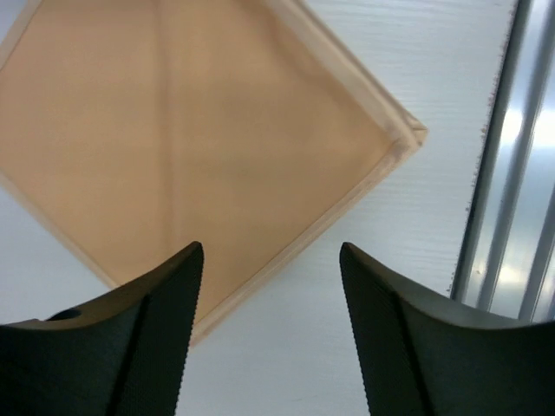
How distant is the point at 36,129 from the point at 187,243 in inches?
5.41

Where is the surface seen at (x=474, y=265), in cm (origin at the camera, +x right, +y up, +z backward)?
(13.7, -3.9, -23.6)

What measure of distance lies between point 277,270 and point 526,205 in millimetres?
174

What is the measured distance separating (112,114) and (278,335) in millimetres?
204

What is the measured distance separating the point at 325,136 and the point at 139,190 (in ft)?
0.455

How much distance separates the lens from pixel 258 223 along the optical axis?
242 mm

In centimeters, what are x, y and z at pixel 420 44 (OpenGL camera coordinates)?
(8.6, 10.1, -20.5)

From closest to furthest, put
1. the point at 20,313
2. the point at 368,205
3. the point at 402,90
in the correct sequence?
1. the point at 402,90
2. the point at 368,205
3. the point at 20,313

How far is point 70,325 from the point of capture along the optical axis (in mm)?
60

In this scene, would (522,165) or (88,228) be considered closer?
(522,165)

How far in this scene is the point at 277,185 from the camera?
23.5 centimetres

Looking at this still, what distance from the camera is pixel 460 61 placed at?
8.07 inches

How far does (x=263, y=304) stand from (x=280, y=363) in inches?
2.13

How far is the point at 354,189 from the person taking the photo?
23.0 centimetres

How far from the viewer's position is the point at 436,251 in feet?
0.775

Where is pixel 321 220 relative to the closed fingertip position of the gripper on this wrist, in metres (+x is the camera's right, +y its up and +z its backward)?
(0.033, 0.011, -0.088)

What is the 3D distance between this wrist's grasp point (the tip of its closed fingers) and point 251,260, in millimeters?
104

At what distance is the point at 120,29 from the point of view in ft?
0.720

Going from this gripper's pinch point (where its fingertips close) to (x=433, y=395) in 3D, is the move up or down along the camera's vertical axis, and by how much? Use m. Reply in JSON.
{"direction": "down", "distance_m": 0.020}

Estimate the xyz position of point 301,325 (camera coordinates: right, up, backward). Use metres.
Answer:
(0.018, -0.089, -0.262)

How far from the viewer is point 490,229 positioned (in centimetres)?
22.8

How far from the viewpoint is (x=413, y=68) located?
0.209 metres

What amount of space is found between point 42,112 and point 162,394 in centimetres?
23.3

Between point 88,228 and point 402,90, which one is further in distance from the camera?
point 88,228

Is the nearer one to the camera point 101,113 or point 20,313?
point 101,113

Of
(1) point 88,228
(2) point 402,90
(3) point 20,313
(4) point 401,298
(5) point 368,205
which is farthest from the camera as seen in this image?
(3) point 20,313

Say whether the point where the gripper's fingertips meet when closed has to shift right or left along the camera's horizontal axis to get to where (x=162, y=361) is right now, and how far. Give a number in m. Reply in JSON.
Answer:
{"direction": "left", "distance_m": 0.030}
